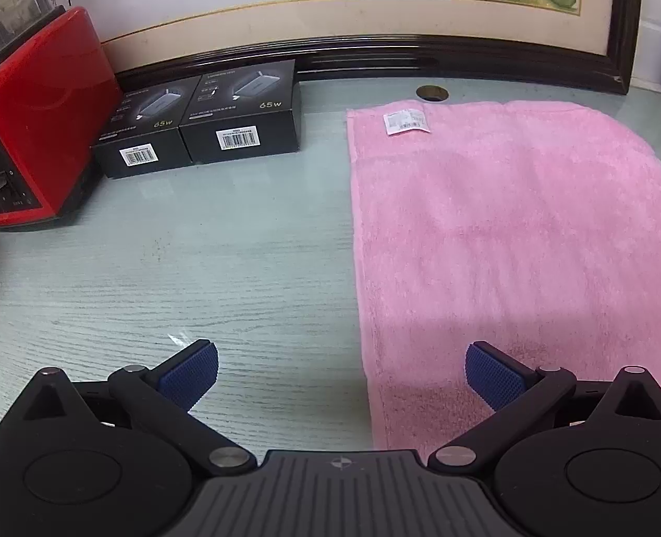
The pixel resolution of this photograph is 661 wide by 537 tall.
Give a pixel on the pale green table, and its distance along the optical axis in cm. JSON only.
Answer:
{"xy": [186, 268], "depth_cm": 28.5}

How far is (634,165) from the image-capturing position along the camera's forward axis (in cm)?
28.3

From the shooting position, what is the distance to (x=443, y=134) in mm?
330

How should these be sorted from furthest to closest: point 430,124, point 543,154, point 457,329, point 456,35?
point 456,35, point 430,124, point 543,154, point 457,329

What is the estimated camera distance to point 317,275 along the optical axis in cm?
27.1

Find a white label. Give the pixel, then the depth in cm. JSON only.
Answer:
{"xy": [405, 121], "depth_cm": 33.9}

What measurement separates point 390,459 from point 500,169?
0.916ft

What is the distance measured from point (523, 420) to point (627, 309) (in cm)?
22.1

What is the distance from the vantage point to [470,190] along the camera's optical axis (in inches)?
10.80

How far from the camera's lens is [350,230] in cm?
29.2

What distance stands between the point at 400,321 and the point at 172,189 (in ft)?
0.789

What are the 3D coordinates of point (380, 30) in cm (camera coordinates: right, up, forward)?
(5.4, 26.6, 37.6)

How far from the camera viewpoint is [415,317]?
0.765 feet

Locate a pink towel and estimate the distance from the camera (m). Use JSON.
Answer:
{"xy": [525, 253], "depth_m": 0.250}

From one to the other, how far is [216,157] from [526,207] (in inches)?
10.75

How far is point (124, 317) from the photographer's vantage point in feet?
0.870

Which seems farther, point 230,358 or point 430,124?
point 430,124

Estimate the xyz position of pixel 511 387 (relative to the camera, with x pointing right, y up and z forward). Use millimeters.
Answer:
(54, -36, 105)

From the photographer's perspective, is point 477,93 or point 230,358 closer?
point 230,358

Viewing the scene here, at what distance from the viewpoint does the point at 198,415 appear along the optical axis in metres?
0.221

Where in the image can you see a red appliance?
(14, 127)
